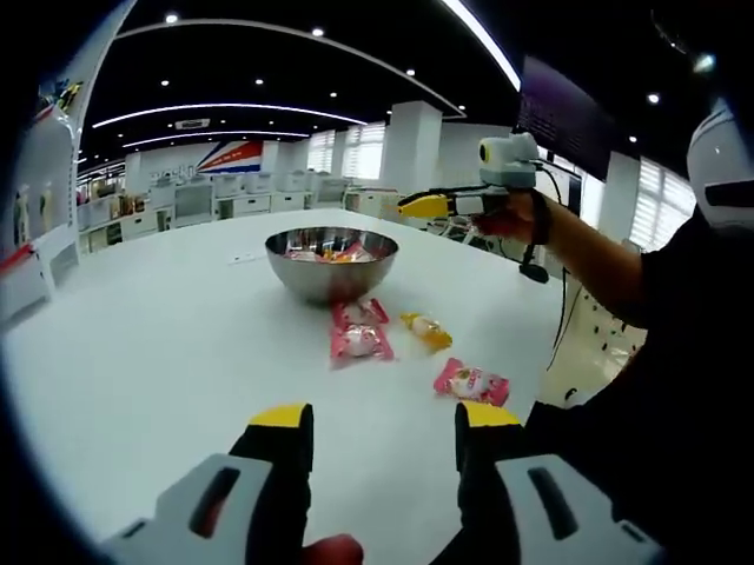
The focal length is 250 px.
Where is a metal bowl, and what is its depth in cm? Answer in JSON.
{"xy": [328, 283], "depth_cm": 29.7}
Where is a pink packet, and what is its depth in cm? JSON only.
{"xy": [469, 383], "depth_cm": 22.1}
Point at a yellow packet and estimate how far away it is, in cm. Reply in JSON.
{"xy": [425, 328], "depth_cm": 30.7}
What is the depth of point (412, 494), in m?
0.131
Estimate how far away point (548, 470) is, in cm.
4.6
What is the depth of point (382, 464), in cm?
15.5
